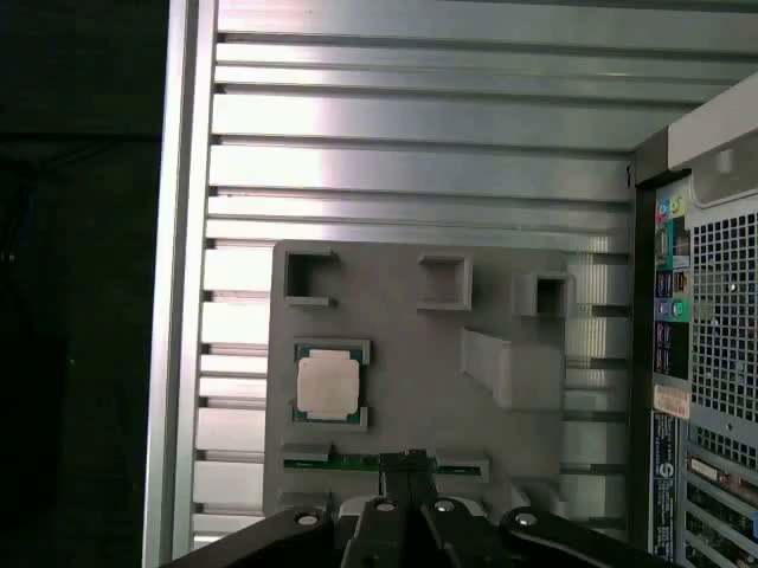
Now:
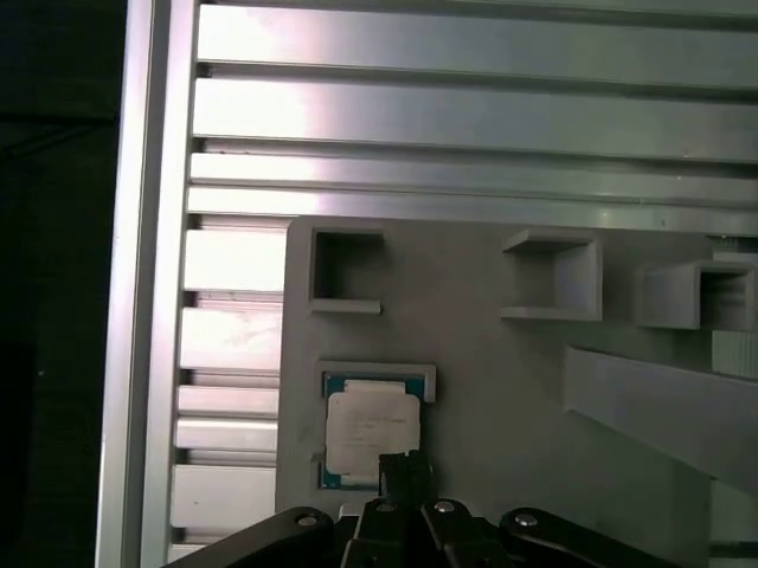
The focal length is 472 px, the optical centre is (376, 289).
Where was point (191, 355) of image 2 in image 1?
[209, 334]
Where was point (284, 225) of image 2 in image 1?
[272, 245]
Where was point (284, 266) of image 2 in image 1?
[272, 274]
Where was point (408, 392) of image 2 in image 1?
[351, 357]
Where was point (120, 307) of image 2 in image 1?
[161, 301]
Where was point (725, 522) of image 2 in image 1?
[575, 450]
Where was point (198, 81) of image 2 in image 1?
[212, 147]
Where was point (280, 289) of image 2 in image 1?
[267, 289]
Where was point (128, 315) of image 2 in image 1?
[166, 307]
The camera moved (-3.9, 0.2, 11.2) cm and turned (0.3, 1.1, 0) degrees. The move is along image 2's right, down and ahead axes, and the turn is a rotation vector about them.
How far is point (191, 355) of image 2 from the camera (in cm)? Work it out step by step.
In image 1: (209, 334)
Lens distortion: small
Without the rotation = (209, 334) rotated by (-0.3, -1.1, 0) degrees = (199, 337)
Disparity in y = 337 - 355 = -18 px
Pixels from centre = 337 - 289 = 48 px
Depth = (focal length · move down - pixels from centre · move ahead) / disparity = (472 · 0.2 - 48 · 11.2) / (-18) = (94.4 - 537.6) / (-18) = -443.2 / (-18) = 24.6 cm
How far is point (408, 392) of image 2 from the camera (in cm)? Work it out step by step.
In image 1: (351, 357)
Lens distortion: small
Without the rotation = (351, 357) rotated by (-0.3, -1.1, 0) degrees = (342, 360)
Disparity in x = 342 - 408 = -66 px
Pixels from centre = 342 - 376 = -34 px
Depth = (focal length · move right - pixels from centre · move ahead) / disparity = (472 · (-3.9) - (-34) · 11.2) / (-66) = (-1840.8 - (-380.8)) / (-66) = -1460 / (-66) = 22.1 cm
